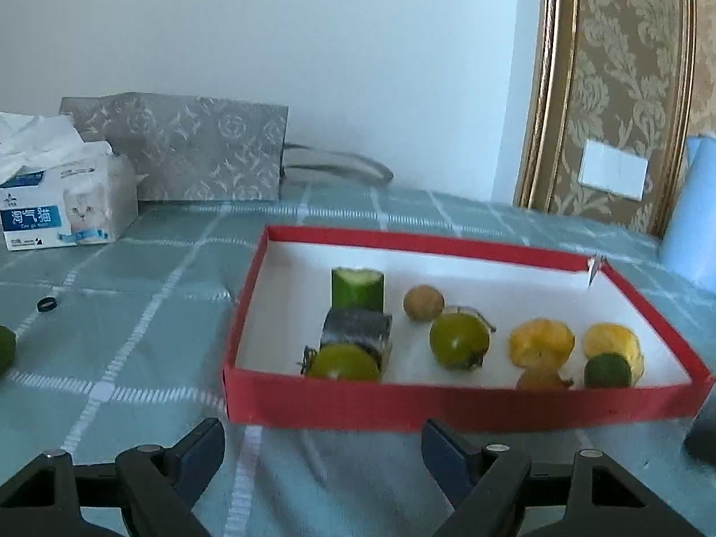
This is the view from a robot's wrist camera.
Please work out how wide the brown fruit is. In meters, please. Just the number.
0.028
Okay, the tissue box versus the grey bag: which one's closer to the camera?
tissue box
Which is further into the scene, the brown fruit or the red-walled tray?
brown fruit
